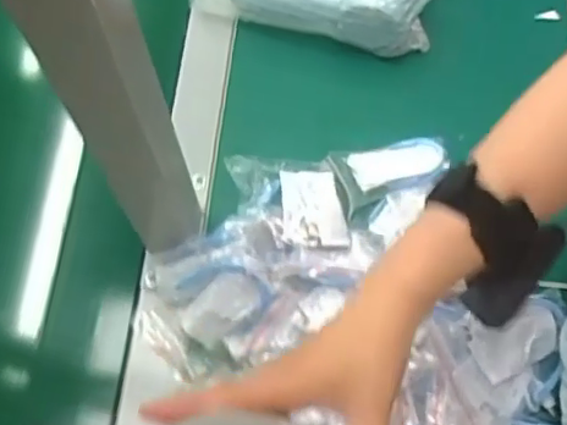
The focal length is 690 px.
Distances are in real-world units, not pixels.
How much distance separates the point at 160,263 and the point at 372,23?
0.256m

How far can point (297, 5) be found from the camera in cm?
57.7

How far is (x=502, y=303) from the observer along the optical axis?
1.321 feet

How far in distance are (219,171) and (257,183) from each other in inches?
1.35

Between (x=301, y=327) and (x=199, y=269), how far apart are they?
0.283 feet

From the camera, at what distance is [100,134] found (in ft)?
1.233

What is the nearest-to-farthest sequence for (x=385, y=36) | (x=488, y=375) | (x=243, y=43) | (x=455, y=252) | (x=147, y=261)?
(x=455, y=252) → (x=488, y=375) → (x=147, y=261) → (x=385, y=36) → (x=243, y=43)

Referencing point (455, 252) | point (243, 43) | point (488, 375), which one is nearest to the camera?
point (455, 252)

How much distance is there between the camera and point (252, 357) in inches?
19.09

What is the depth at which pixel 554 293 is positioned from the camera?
0.502 meters

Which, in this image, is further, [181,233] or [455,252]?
[181,233]

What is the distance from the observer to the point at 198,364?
0.499 metres

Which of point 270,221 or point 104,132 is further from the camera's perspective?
point 270,221

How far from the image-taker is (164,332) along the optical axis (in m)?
0.516

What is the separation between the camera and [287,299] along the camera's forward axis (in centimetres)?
50.4

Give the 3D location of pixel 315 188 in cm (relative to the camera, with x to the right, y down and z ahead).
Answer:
(2.6, -1.8, 54.1)

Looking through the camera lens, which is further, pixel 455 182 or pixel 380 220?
pixel 380 220

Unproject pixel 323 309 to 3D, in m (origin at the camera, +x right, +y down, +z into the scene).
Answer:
(0.028, 0.068, 0.482)

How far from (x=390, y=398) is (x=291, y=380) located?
5.6 cm

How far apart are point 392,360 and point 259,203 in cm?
19.9

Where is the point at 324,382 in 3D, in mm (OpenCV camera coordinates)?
(20, 84, 338)

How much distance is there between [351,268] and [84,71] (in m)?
0.251

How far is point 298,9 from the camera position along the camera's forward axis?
0.579 m
